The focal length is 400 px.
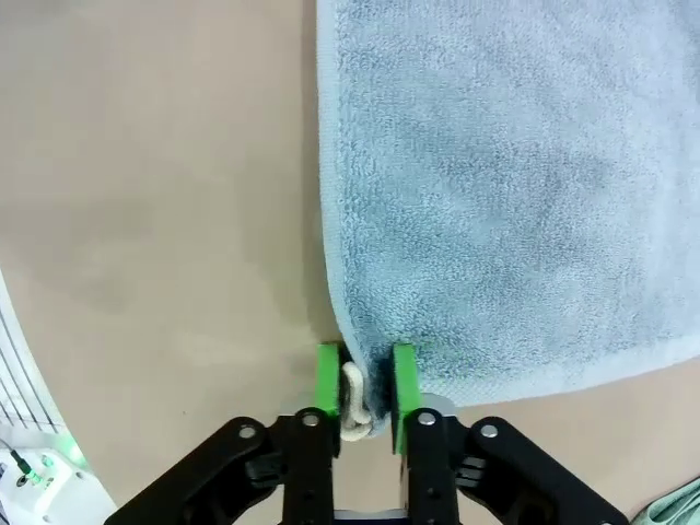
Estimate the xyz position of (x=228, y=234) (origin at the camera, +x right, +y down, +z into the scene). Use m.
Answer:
(-0.043, -0.013, 0.135)

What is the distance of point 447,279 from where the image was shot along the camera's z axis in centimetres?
14.4

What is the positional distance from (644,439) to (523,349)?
0.490 feet

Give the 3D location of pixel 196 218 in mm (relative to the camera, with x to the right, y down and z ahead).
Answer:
(-55, -19, 132)

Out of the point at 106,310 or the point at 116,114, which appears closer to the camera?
the point at 116,114

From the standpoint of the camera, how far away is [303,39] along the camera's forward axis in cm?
11.2

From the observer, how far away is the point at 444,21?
11.1 cm

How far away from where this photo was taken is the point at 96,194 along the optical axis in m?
0.126

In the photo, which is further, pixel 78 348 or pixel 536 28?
pixel 78 348

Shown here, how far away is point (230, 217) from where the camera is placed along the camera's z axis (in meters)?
0.133

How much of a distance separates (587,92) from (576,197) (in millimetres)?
41

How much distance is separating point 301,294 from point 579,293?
11.5 centimetres

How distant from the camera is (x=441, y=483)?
3.14 inches

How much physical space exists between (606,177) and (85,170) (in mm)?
201

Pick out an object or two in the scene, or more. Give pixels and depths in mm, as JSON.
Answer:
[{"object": "towel", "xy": [503, 186], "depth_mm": 132}, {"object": "white tag", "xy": [354, 399], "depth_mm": 143}]

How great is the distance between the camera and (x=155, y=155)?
123 millimetres

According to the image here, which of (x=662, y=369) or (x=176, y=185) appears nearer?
(x=176, y=185)

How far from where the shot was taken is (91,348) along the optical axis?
15.0cm
